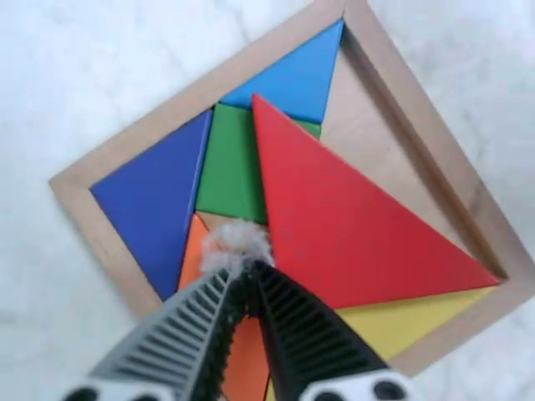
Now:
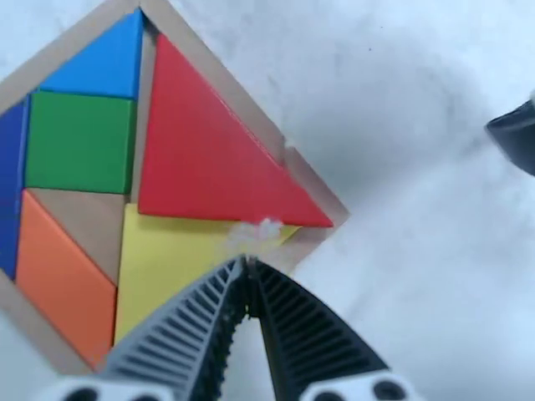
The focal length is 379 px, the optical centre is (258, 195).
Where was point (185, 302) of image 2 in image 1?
on the gripper
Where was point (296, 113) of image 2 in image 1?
[498, 154]
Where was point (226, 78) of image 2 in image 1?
[425, 107]
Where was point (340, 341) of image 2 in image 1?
on the gripper
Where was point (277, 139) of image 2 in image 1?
[472, 183]
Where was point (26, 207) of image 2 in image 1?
[193, 231]
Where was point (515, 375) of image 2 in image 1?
out of view
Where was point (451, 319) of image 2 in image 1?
out of view
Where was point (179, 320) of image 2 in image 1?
on the gripper
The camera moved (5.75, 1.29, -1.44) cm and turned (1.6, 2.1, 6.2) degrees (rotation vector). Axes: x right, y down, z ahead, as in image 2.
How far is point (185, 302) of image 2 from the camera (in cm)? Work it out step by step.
Same point in image 1: it moves with the camera, so can't triangulate
Depth by eye ≈ 10.5 cm
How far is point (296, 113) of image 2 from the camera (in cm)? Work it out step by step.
Same point in image 1: (498, 154)
Lens distortion: small
With the camera's turn undone = (498, 154) rotated by (-1.6, -2.1, -6.2) degrees = (473, 141)
Disparity in x = 473 − 296 = 177 px
Pixels from centre = 473 − 258 = 215 px
Depth = (focal length × move right − pixels from centre × move ahead) / disparity = (379 × 5.75 − 215 × (-1.44)) / 177 = (2179.25 − (-309.6)) / 177 = 2488.85 / 177 = 14.1 cm
